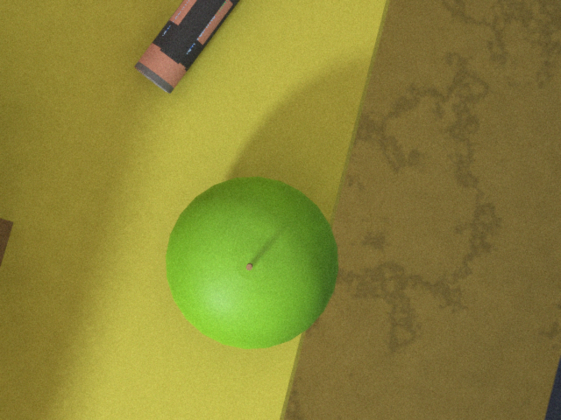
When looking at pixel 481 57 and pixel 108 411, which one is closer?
pixel 108 411

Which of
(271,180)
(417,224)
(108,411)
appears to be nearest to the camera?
(271,180)

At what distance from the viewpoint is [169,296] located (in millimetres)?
484

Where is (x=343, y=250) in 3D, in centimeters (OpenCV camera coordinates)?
(7.6, 4.9, 122.3)

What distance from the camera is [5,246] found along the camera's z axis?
48.2cm

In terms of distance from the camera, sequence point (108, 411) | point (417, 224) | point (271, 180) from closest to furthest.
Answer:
point (271, 180), point (108, 411), point (417, 224)

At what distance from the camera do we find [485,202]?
122.3 centimetres

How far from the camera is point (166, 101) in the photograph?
1.589ft

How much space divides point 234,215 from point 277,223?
0.72 inches

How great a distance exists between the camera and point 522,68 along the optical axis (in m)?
1.224

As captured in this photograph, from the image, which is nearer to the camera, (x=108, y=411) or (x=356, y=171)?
(x=108, y=411)

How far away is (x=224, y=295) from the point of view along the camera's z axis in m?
0.415

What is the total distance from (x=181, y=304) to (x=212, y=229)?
0.038 metres

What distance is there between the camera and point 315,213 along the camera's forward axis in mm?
434

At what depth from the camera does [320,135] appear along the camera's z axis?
19.06 inches

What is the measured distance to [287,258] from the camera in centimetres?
41.5

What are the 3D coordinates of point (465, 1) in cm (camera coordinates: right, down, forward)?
(22.6, -25.4, 122.5)

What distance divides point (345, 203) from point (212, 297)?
0.814 meters

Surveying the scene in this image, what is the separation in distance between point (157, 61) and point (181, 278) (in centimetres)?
10.6

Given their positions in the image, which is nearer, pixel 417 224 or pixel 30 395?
pixel 30 395

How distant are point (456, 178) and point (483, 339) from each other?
7.82 inches

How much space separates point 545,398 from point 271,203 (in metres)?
0.893

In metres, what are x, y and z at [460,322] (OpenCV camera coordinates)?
(0.219, 0.137, 1.222)
